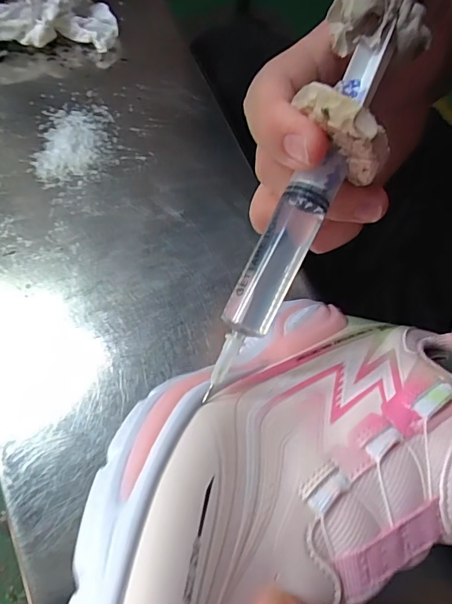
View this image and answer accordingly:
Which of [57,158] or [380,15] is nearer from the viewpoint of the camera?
[380,15]

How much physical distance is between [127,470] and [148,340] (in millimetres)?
177

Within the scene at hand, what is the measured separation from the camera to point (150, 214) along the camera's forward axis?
34.0 cm

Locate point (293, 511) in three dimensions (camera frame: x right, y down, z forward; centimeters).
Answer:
(2.1, 6.5, 14.0)

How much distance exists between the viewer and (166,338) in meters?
0.31

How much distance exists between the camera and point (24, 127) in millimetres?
359

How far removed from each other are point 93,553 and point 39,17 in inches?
16.24

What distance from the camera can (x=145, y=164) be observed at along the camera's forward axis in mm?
357

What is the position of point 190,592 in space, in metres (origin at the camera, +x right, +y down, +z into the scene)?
(-0.009, 0.073, 0.112)

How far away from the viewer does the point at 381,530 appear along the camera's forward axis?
146 millimetres

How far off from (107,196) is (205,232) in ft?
0.26

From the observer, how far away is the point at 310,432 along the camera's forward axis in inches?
6.38

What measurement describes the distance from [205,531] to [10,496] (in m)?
0.19

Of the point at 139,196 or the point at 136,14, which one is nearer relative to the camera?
the point at 139,196

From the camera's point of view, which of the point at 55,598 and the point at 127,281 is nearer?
the point at 55,598

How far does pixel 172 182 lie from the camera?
1.156 ft

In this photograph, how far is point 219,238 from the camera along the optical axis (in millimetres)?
339

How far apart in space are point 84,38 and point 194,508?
1.314 feet

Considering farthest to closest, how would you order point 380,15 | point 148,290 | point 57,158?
point 57,158 > point 148,290 > point 380,15

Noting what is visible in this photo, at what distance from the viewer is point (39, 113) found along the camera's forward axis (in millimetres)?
365

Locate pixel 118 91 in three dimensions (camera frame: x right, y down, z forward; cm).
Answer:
(-9.0, -17.2, 38.1)

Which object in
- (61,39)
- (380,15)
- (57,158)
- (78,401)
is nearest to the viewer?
(380,15)

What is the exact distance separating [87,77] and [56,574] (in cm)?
36.7
